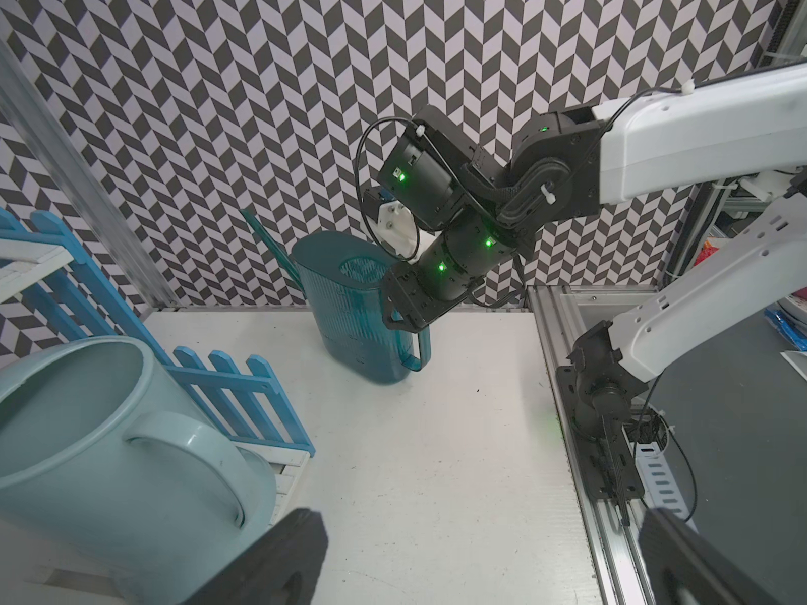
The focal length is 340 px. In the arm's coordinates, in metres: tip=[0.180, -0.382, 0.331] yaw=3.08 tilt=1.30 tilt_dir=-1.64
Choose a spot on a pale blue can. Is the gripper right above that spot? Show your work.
Pale blue can: at (81, 444)
Where the gripper would land: below the image
Offset right in the image ≈ -0.216 m
Offset up in the image ≈ 0.063 m
Image right, in the arm's axes = (cos(yaw), sin(yaw)) = (cos(3.08), sin(3.08)) = (-0.998, 0.062)
Image up, in the arm's axes = (-sin(yaw), cos(yaw)) = (-0.062, -0.998)
Move = offset right × image right + offset up × image up = -0.216 × (-0.998, 0.062) + 0.063 × (-0.062, -0.998) = (0.212, -0.076) m
Target = tip + move = (0.180, -0.382) + (0.212, -0.076) = (0.392, -0.458) m
Length of the move = √(0.212² + (-0.076)²) = 0.225 m
Lined up (within 0.02 m)? 0.225 ≥ 0.02, so no
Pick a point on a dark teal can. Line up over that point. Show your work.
Dark teal can: at (353, 308)
Where the gripper would land: below the image
Offset right in the image ≈ -0.124 m
Offset up in the image ≈ 0.286 m
Image right, in the arm's axes = (cos(yaw), sin(yaw)) = (cos(3.08), sin(3.08)) = (-0.998, 0.062)
Image up, in the arm's axes = (-sin(yaw), cos(yaw)) = (-0.062, -0.998)
Move = offset right × image right + offset up × image up = -0.124 × (-0.998, 0.062) + 0.286 × (-0.062, -0.998) = (0.106, -0.293) m
Target = tip + move = (0.180, -0.382) + (0.106, -0.293) = (0.286, -0.675) m
Length of the move = √(0.106² + (-0.293)²) = 0.312 m
Lined up before the move (within 0.02 m)? 0.312 ≥ 0.02, so no
